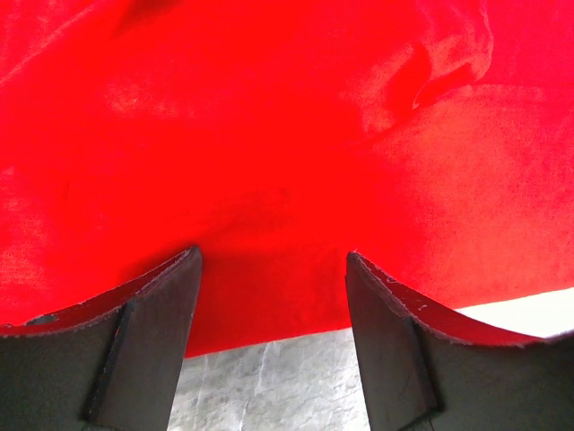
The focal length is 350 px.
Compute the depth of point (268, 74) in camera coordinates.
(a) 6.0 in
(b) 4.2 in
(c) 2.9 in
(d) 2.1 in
a
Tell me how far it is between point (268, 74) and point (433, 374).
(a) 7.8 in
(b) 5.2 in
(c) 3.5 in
b
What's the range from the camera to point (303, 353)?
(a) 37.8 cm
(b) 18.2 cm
b
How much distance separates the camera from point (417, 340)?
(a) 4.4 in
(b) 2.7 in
b
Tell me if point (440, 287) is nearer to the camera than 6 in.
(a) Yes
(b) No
b
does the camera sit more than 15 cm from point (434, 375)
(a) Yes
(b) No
b
